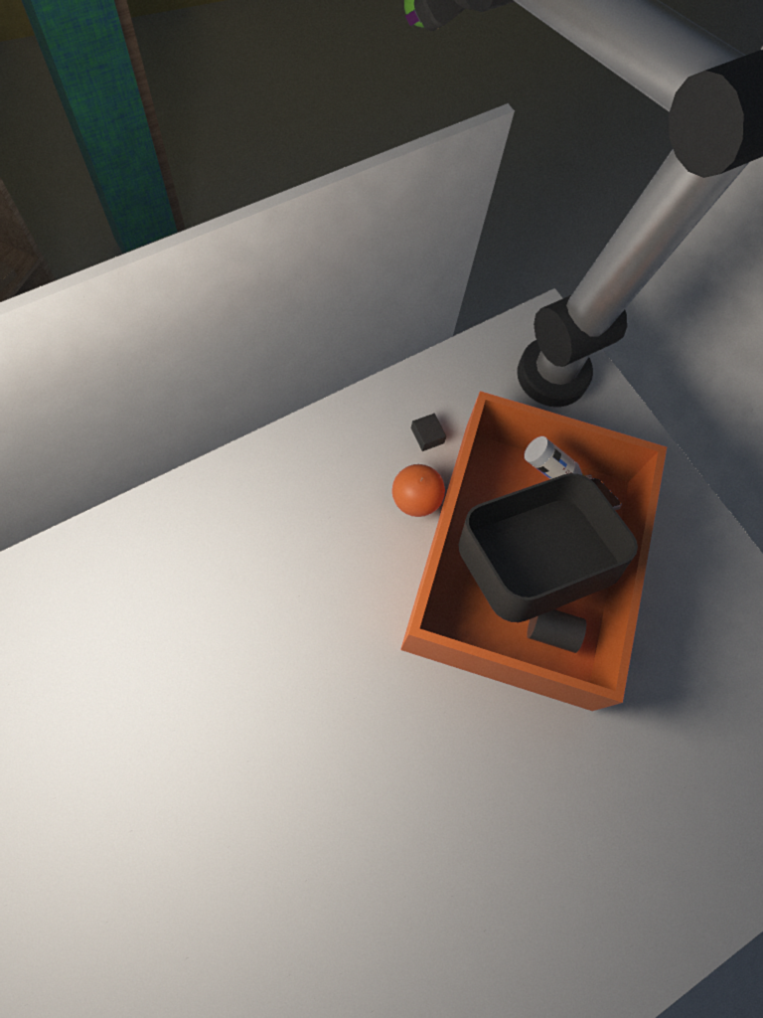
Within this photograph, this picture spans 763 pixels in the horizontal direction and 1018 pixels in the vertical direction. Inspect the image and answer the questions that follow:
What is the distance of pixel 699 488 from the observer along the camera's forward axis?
122.5 centimetres

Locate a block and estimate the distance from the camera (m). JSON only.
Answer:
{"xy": [428, 431], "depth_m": 1.196}

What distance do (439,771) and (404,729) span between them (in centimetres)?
7.6

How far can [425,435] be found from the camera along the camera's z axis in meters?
1.193

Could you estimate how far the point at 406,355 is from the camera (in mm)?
1816

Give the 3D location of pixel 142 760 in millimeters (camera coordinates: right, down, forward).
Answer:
(-335, 352, 1013)

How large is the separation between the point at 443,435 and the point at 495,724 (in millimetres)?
461

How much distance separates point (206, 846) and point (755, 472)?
122.8 centimetres

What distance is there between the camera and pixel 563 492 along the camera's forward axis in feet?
3.594

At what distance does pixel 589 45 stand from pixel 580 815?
3.216 feet

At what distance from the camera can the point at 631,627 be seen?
100.6cm

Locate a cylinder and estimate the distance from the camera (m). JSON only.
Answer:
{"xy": [558, 630], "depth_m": 1.064}

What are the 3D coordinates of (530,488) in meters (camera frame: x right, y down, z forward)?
(0.214, -0.029, 1.042)

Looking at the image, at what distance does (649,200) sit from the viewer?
0.847 meters

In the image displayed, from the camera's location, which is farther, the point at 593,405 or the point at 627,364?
the point at 627,364

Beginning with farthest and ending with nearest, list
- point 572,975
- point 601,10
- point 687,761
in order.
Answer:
point 687,761, point 572,975, point 601,10

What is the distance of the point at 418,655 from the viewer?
108.9 cm

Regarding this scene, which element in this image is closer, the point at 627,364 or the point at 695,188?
the point at 695,188

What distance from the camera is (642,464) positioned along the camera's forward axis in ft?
3.795
